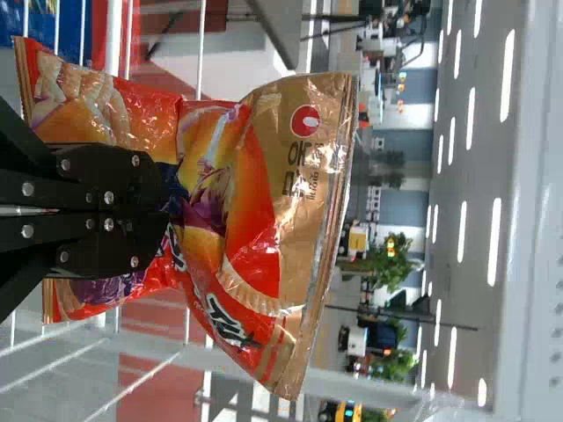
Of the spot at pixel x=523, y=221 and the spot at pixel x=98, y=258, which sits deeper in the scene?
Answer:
The spot at pixel x=523, y=221
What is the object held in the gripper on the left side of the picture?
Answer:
It is a shiny snack bag.
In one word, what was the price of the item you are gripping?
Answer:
Unknown
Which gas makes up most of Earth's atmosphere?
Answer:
Nitrogen
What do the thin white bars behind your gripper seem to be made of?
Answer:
Coated metal wire
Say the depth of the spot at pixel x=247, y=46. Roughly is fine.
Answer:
157 cm
